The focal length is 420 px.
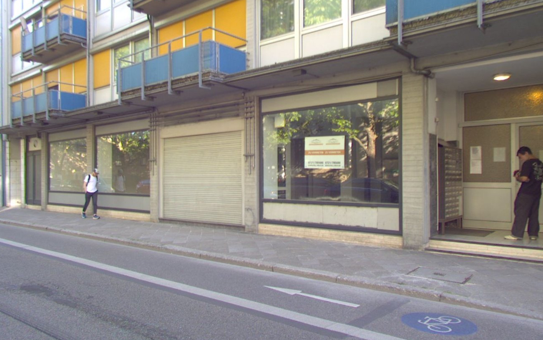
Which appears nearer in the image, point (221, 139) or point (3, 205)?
point (221, 139)

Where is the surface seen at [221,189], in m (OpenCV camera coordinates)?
(-1.38, 0.53, 11.32)

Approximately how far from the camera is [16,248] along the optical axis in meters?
9.09

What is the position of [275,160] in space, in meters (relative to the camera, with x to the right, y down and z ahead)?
(0.09, -0.25, 10.89)

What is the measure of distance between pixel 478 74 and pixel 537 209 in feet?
8.85

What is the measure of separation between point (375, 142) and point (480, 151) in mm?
7066

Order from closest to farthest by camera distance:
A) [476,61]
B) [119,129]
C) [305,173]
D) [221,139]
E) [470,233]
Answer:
[476,61] < [470,233] < [221,139] < [119,129] < [305,173]

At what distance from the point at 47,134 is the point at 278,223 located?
1281 cm

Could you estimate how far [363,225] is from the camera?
8.84 m

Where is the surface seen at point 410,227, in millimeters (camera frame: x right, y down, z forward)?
(2615, 1054, 8120)

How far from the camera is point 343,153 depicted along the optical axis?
916 centimetres

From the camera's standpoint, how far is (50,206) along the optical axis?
17439 mm

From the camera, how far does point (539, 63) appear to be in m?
7.76

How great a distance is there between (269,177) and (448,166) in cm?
414

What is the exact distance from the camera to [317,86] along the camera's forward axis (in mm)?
9433

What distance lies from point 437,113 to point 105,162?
1200 cm

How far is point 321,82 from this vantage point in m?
9.35

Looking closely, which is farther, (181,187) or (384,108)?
(181,187)

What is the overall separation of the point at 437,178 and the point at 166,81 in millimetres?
6617

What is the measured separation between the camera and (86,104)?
15310mm

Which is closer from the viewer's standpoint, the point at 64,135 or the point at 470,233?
the point at 470,233

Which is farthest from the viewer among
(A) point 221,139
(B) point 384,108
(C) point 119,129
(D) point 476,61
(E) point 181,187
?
(C) point 119,129

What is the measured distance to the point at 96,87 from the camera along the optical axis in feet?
49.9
